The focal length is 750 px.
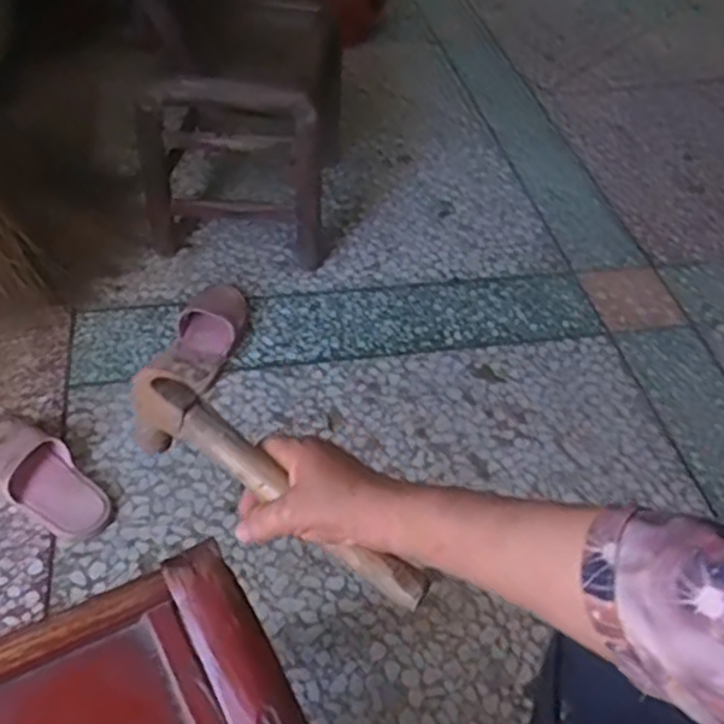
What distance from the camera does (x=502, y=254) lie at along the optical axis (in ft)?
4.331

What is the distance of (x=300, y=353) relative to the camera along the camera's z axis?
112.7 centimetres

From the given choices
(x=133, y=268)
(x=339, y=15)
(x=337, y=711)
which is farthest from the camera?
(x=339, y=15)

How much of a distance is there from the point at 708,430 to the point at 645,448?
0.114 m

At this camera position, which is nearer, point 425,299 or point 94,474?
point 94,474

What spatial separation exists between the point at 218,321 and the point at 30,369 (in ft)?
0.896

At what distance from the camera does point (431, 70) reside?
5.584ft

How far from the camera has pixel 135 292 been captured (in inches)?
46.84

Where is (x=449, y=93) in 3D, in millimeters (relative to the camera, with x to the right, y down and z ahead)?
(194, -593, 1645)

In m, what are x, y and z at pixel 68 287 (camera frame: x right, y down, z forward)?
(-0.448, -0.114, 1.142)

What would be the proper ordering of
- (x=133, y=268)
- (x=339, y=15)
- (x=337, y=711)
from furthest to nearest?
(x=339, y=15) → (x=133, y=268) → (x=337, y=711)

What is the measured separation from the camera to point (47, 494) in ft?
2.973

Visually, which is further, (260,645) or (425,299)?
(425,299)

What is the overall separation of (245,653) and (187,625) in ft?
0.153

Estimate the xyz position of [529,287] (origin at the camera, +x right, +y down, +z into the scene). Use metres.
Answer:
(0.284, -0.127, 1.265)

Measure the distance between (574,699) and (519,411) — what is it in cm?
66.2

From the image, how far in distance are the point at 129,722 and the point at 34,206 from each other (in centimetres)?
89.8

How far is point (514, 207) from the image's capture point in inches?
55.62

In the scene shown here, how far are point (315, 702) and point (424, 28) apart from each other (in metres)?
1.579

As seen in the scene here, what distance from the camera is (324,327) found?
1.168 meters

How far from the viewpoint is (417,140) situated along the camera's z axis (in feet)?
5.004

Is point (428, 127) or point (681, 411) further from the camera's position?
point (428, 127)

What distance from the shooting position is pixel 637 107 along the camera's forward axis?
167.3 centimetres
